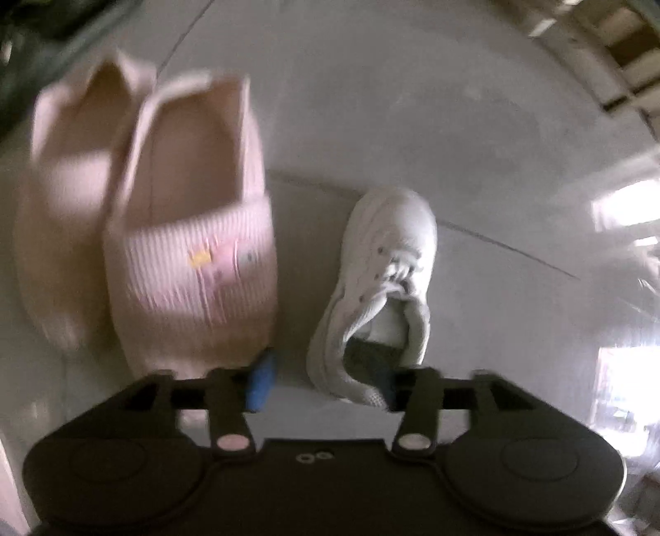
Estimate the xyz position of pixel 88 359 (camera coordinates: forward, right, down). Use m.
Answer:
(0.167, -0.174, 0.056)

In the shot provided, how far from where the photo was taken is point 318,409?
20.6cm

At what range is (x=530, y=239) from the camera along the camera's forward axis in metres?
0.27

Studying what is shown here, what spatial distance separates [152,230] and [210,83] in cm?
10.9

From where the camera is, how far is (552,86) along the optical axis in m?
0.35

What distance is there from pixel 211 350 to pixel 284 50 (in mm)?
270

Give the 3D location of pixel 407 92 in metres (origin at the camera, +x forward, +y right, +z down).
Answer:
(0.255, 0.078, -0.188)

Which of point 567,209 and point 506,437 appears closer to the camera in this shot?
point 506,437

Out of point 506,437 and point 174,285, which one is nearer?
point 506,437

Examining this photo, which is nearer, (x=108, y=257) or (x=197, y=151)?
(x=108, y=257)

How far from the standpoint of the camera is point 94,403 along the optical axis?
165 millimetres

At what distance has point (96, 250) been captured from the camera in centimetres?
13.6

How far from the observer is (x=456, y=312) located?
23.9 cm

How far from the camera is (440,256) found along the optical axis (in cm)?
24.0

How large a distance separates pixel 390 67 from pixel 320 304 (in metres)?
0.25

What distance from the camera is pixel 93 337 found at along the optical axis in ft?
0.49

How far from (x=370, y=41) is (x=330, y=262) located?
254 mm
